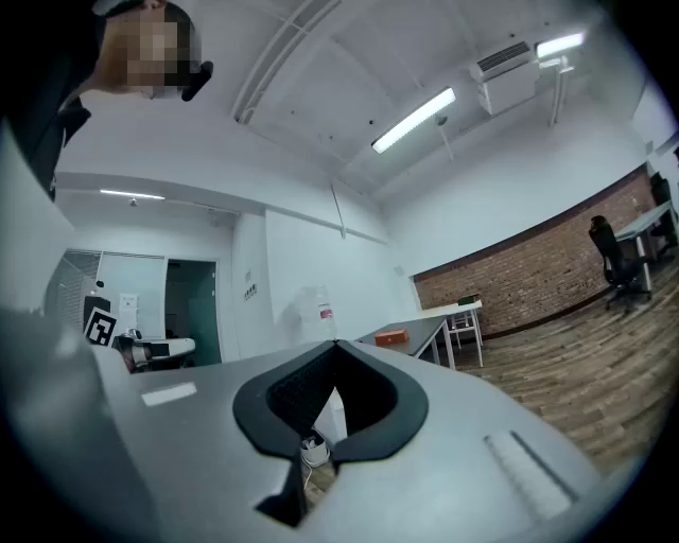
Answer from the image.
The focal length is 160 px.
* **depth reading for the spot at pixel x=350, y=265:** 1.8 m
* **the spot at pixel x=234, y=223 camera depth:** 2.6 m
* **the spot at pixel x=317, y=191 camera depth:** 1.8 m
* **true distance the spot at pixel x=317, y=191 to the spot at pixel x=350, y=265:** 1.0 m
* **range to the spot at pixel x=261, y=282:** 1.2 m
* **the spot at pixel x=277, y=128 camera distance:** 1.5 m
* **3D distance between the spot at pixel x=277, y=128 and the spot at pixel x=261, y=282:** 1.8 m
